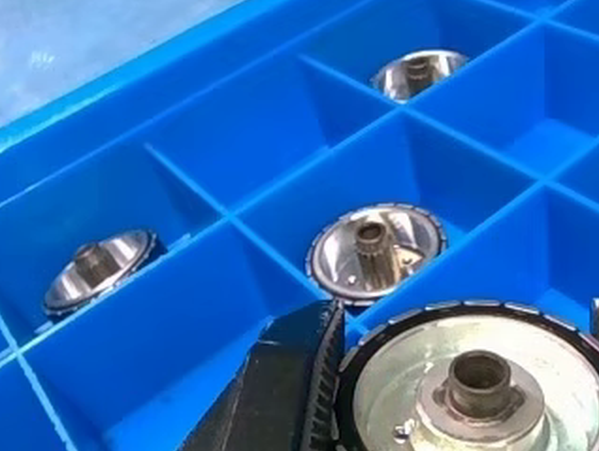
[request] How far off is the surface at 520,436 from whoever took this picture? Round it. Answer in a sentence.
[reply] The depth of the surface at 520,436 is 0.07 m.
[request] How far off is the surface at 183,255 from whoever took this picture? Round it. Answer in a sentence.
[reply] The depth of the surface at 183,255 is 0.18 m.
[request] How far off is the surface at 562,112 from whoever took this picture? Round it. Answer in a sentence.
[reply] The depth of the surface at 562,112 is 0.23 m.
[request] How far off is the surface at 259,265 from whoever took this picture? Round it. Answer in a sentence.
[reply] The depth of the surface at 259,265 is 0.19 m.
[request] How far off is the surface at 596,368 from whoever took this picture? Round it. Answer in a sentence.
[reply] The depth of the surface at 596,368 is 0.08 m.
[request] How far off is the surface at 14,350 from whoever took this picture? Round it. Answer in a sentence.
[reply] The depth of the surface at 14,350 is 0.18 m.
